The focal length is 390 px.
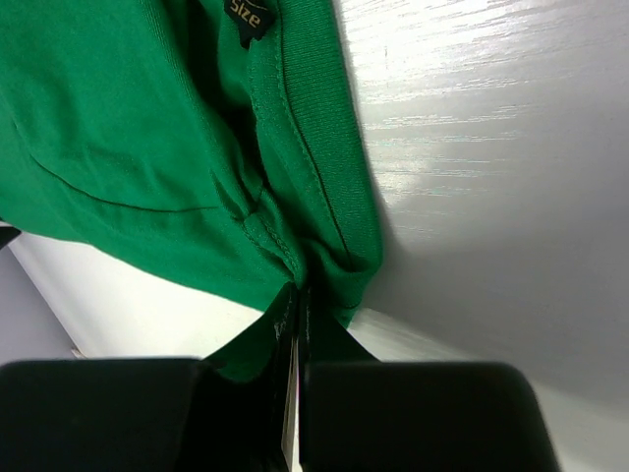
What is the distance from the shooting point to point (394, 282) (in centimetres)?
12.7

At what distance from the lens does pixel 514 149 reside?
8.4cm

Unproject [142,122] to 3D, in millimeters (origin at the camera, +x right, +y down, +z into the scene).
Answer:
(-67, -45, 148)

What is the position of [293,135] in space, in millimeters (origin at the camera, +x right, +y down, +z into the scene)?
(-7, -30, 114)

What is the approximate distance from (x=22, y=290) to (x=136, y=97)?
2.566 ft

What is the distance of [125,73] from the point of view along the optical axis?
0.139 meters

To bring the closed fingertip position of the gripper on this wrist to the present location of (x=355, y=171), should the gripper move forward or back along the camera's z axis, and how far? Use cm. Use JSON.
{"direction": "back", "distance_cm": 3.7}

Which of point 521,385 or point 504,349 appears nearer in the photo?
point 521,385

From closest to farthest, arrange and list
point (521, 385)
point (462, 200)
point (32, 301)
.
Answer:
point (521, 385), point (462, 200), point (32, 301)

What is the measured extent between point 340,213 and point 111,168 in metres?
0.110

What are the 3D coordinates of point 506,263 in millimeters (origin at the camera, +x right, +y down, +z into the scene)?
(48, 6, 98)

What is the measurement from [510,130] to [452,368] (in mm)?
67

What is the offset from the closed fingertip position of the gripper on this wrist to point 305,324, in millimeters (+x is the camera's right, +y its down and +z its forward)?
(2, 3, -49)

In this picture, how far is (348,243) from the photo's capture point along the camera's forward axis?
125 millimetres

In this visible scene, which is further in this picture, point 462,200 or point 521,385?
point 462,200

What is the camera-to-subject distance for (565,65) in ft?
0.232

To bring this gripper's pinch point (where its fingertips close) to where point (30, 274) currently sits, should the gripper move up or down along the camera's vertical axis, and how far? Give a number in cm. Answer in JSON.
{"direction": "down", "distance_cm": 4.6}

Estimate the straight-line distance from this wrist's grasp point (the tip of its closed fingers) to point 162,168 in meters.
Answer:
0.074

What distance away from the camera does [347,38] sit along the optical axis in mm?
96

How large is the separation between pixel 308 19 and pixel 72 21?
0.100 metres

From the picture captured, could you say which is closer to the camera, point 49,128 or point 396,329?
point 396,329

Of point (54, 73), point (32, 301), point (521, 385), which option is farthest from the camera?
point (32, 301)

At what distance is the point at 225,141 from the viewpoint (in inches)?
4.99

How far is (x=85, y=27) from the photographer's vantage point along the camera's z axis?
138 millimetres

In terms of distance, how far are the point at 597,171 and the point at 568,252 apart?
0.065 ft

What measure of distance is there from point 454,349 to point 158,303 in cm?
23.7

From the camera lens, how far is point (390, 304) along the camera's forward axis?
0.134m
